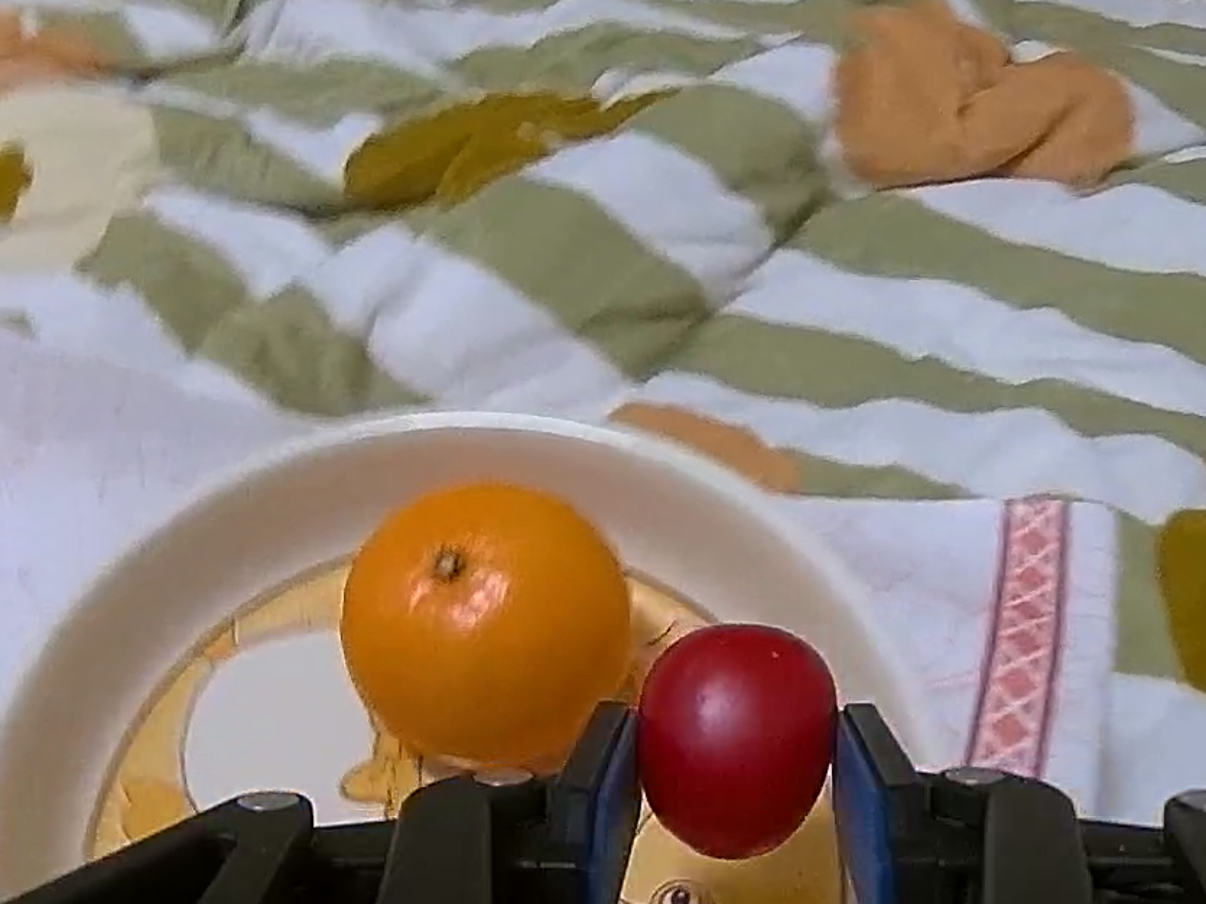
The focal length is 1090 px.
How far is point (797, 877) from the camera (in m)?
0.205
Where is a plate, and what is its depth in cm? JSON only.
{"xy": [188, 683], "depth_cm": 22.7}
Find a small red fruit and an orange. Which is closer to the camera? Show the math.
Small red fruit: pixel (732, 703), depth ≈ 13.6 cm
Orange: pixel (484, 631), depth ≈ 19.3 cm
Depths: 13.6 < 19.3
Closer to the camera: small red fruit
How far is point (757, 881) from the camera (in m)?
0.205
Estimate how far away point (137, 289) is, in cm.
60.2
